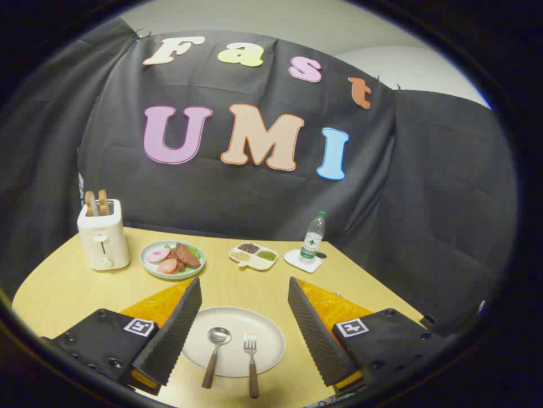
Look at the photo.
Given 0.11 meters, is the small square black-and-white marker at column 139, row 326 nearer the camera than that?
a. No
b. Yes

b. Yes

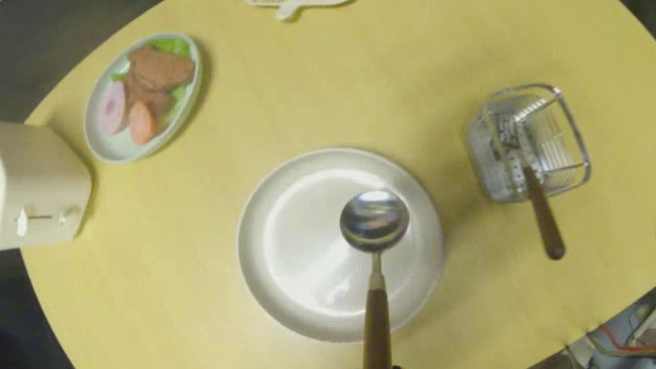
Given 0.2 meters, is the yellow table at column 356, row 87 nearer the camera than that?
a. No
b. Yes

a. No

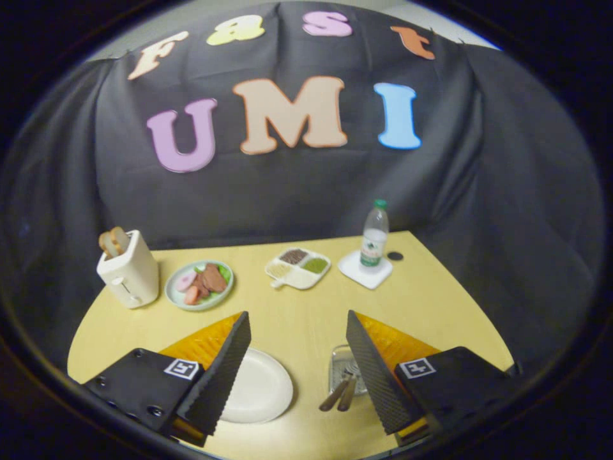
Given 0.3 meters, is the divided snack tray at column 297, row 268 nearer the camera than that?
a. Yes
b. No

b. No

